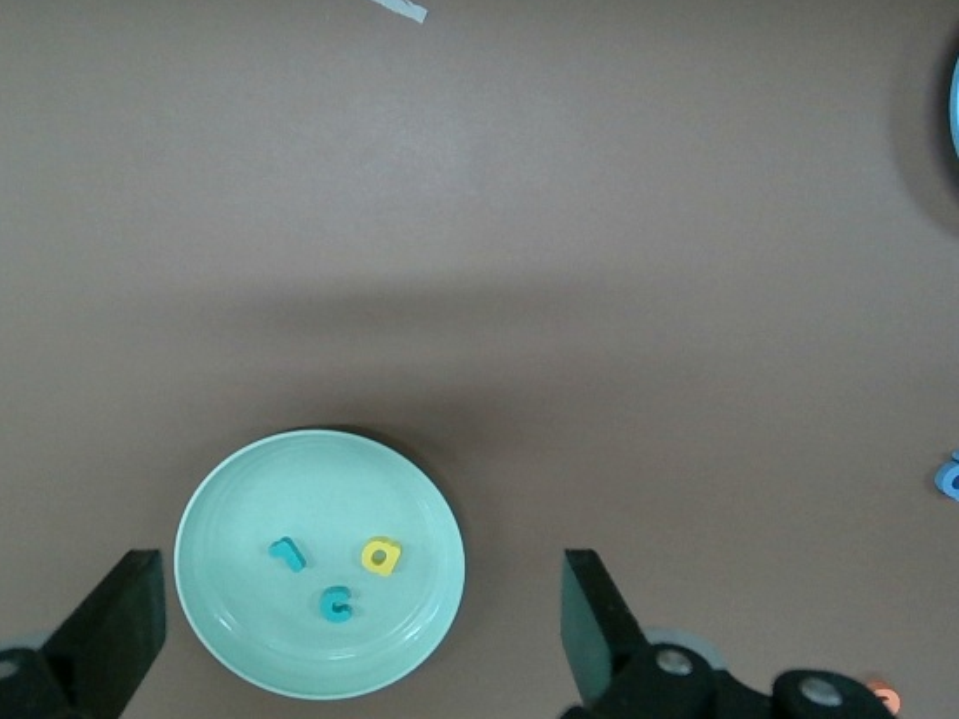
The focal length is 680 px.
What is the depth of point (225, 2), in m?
0.431
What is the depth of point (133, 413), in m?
0.469
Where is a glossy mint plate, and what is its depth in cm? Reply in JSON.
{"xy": [315, 613], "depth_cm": 48.3}
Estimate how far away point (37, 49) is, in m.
0.435
